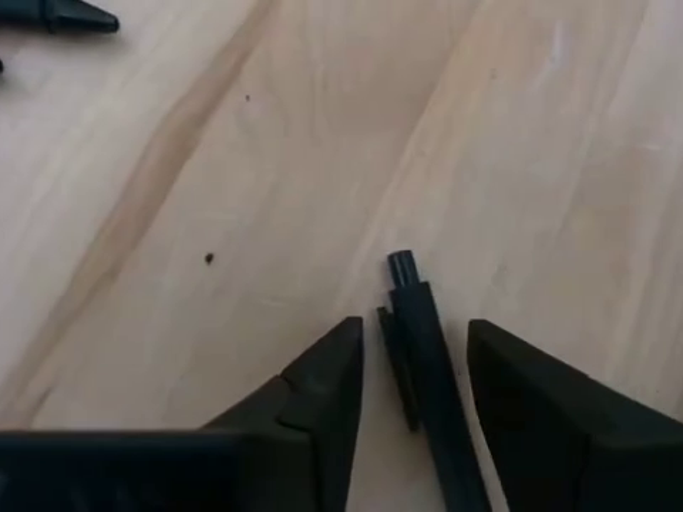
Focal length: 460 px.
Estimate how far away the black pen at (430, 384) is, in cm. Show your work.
Actual size ≈ 1.2 cm
Opposite edges: (400, 393), (454, 378)
Size in pixels = √((454 − 400)² + (393 − 378)²) = 56 px
Distance from the camera = focal length × actual size ÷ size in pixels = 460 × 1.2 ÷ 56 = 9.9 cm
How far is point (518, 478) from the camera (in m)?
0.08
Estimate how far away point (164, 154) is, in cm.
10.2
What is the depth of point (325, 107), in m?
0.11
